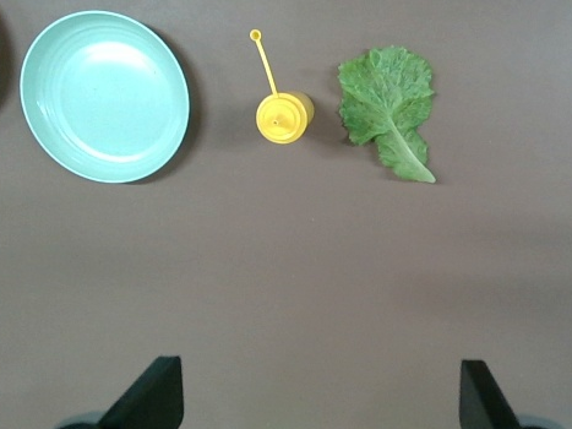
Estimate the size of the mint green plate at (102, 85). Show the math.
True size ≈ 19.8 cm
Edges: (105, 11), (105, 182)
Size in pixels = 182 - 11 = 171 px
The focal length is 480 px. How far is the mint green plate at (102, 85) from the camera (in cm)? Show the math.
Depth = focal length · true size / size in pixels = 480 · 19.8 / 171 = 55.6 cm
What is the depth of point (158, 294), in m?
0.636
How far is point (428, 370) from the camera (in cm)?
65.8
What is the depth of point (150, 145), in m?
0.585
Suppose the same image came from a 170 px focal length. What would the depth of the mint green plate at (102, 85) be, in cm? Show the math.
Depth = focal length · true size / size in pixels = 170 · 19.8 / 171 = 19.7 cm
